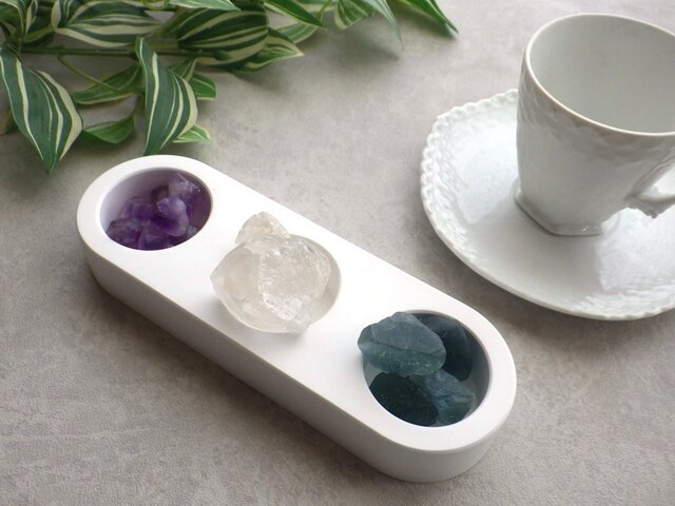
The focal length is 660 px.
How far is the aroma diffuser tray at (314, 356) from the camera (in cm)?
26.5
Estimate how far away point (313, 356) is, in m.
0.251
